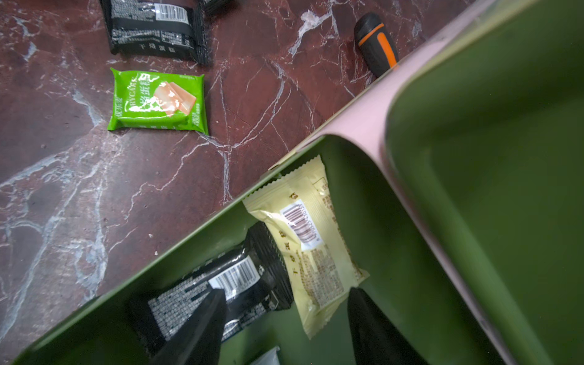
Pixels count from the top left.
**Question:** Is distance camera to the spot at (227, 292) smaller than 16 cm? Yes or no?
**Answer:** yes

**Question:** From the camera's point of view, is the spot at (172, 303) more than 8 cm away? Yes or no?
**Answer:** yes

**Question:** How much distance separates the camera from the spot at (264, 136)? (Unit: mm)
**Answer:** Measured from the camera, the spot at (264, 136) is 219 mm away.

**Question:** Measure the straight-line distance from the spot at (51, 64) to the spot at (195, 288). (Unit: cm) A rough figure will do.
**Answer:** Straight-line distance, the spot at (51, 64) to the spot at (195, 288): 21 cm.

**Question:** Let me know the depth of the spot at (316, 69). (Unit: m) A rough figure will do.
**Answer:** From the viewpoint of this photo, the spot at (316, 69) is 0.25 m away.

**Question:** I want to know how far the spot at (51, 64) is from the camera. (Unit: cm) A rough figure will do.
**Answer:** Relative to the camera, the spot at (51, 64) sits at a depth of 16 cm.

